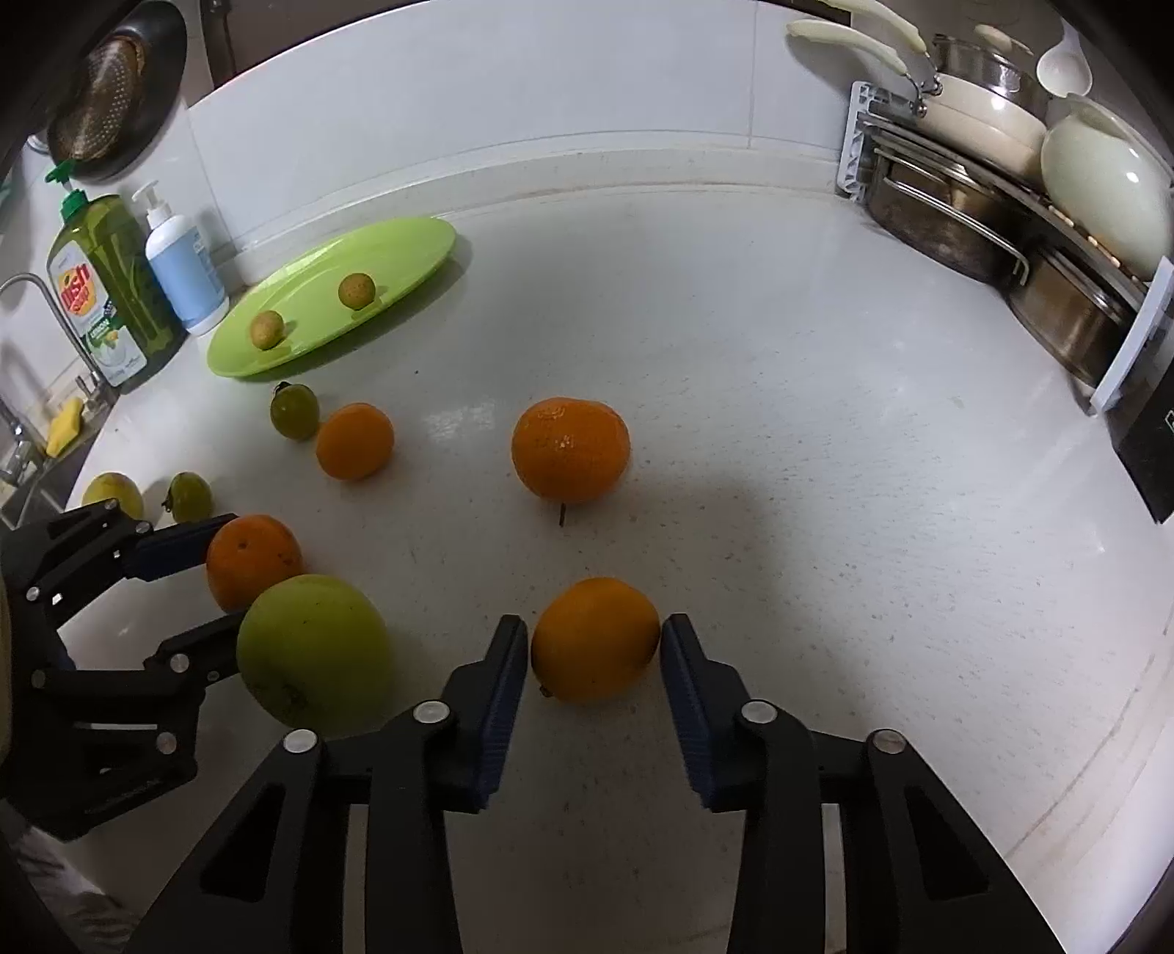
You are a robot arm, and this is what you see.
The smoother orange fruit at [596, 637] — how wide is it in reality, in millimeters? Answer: 35 mm
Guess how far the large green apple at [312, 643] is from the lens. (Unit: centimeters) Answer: 9.6 cm
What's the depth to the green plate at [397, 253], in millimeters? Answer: 304 mm
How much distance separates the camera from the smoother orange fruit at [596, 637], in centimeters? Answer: 10.5 cm
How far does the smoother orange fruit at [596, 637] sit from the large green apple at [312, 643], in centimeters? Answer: 7.4 cm
